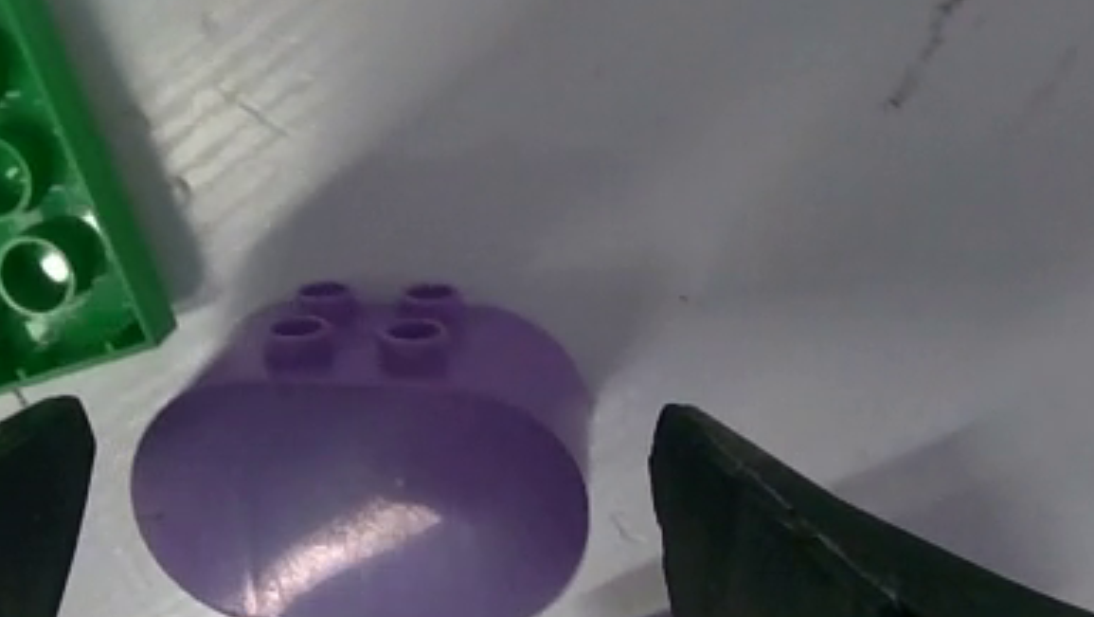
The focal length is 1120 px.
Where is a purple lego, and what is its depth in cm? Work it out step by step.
Location: (367, 467)
Opposite edges: (138, 452), (581, 464)
Size in the image = √((581 - 138)² + (464 - 452)²) = 443 px
Real size ≈ 6.0 cm
Depth = focal length · real size / size in the image = 1120 · 6.0 / 443 = 15.2 cm
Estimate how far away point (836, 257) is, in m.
0.162
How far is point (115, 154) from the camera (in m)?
0.174
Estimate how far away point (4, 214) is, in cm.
16.6
